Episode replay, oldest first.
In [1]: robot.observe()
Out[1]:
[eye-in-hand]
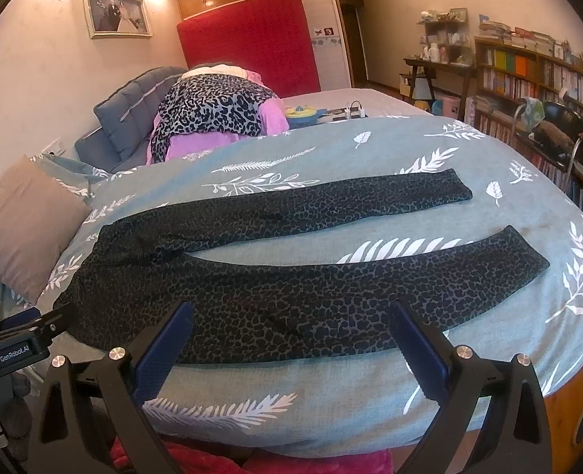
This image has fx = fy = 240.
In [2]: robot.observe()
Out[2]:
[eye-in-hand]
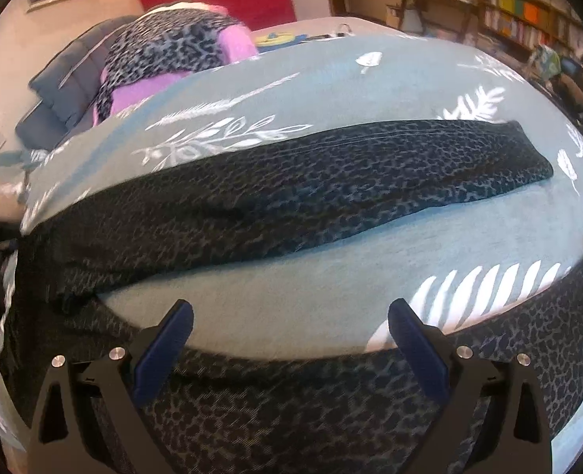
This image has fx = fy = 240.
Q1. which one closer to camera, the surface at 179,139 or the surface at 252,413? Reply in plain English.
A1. It looks like the surface at 252,413 is nearer.

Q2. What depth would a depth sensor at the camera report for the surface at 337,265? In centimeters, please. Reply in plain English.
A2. 18.4 cm or so.

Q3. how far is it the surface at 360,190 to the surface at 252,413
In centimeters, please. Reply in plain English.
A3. approx 19.9 cm

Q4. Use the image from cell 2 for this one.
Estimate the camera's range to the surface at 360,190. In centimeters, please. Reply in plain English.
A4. It's roughly 21.1 cm from the lens.

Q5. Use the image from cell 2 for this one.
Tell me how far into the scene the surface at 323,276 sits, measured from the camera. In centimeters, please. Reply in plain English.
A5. Maybe 18.1 cm.

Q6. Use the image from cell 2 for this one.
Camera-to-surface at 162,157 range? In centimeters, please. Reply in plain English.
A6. Estimated at 32.2 cm.

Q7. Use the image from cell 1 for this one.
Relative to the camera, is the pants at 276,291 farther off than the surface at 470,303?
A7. Yes

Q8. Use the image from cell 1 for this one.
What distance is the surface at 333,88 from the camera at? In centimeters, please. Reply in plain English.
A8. Looks like 330.1 cm.

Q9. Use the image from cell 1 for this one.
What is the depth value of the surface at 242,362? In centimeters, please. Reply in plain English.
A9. That's 24.1 cm.

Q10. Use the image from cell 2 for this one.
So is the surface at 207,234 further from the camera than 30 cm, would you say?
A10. No

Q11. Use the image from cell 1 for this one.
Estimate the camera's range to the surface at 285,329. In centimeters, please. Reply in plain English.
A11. Approximately 26.8 cm.

